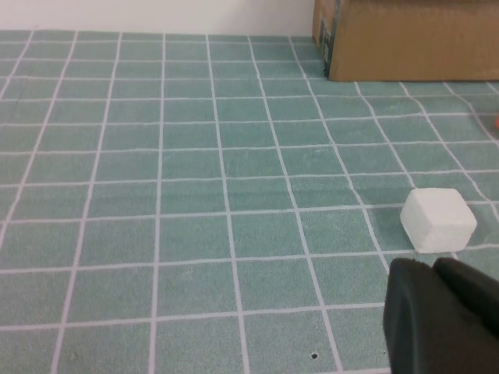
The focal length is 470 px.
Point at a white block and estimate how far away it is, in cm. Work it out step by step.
Location: (438, 220)
Edge pixels: (438, 188), (438, 252)
Size in pixels = 252 - 188 = 64 px
Actual size ≈ 4.3 cm
Depth = focal length × actual size / size in pixels = 470 × 4.3 / 64 = 31.6 cm
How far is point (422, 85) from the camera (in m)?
0.466
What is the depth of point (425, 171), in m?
0.368
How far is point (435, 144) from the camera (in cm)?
39.5
